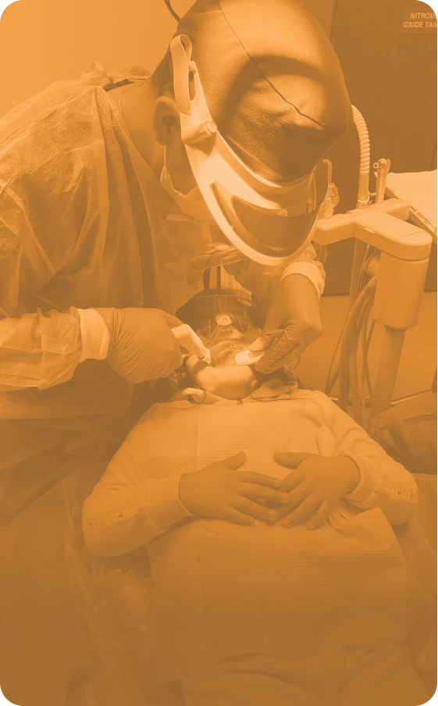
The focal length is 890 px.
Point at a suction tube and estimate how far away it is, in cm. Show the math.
Pixel: (363, 159)
Opposite edges: (354, 105), (365, 208)
Size in pixels = √((365 − 354)² + (208 − 105)²) = 104 px
Physical size ≈ 18.1 cm
Depth = focal length × physical size / size in pixels = 890 × 18.1 / 104 = 154.9 cm
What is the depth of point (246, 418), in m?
1.660
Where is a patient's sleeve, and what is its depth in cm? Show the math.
Pixel: (372, 469)
Opposite edges: (321, 393), (408, 519)
Size in pixels = √((408 − 321)² + (519 − 393)²) = 153 px
Physical size ≈ 26.9 cm
Depth = focal length × physical size / size in pixels = 890 × 26.9 / 153 = 156.5 cm
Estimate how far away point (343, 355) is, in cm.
175.9
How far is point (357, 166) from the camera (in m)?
1.596
